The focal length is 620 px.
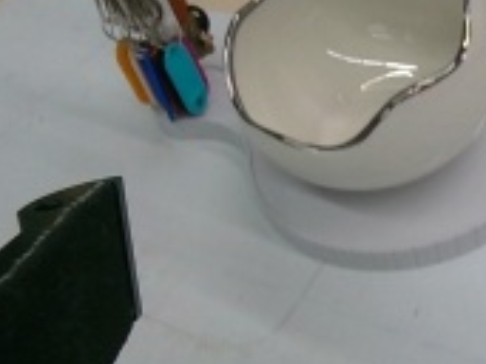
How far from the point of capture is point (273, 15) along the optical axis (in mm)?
323

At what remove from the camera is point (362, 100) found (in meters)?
0.342

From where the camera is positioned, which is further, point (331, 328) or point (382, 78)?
point (382, 78)

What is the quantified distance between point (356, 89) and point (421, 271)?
0.372 ft

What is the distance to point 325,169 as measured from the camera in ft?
0.888

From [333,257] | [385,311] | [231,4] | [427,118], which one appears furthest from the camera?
[231,4]

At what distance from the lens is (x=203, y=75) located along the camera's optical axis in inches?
15.63

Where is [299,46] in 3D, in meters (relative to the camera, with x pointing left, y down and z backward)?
(-0.031, -0.073, -0.332)

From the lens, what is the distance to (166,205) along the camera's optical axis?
1.224 feet

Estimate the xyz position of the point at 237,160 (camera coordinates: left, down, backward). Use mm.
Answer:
(2, -13, -379)

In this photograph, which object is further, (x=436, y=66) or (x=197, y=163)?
(x=197, y=163)

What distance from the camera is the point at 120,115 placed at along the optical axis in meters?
0.451

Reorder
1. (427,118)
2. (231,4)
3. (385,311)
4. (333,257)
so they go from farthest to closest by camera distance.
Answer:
1. (231,4)
2. (333,257)
3. (385,311)
4. (427,118)

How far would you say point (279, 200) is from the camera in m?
0.327

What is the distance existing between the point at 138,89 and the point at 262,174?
0.111 meters

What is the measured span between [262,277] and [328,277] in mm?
34

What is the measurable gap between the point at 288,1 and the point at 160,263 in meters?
0.154

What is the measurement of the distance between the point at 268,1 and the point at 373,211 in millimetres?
121

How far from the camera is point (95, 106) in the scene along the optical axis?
0.469 meters

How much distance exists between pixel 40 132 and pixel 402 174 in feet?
0.947

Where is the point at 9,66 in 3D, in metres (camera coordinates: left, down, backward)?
(0.187, -0.095, -0.551)

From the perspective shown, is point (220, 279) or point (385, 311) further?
point (220, 279)

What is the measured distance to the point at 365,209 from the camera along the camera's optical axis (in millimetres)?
303
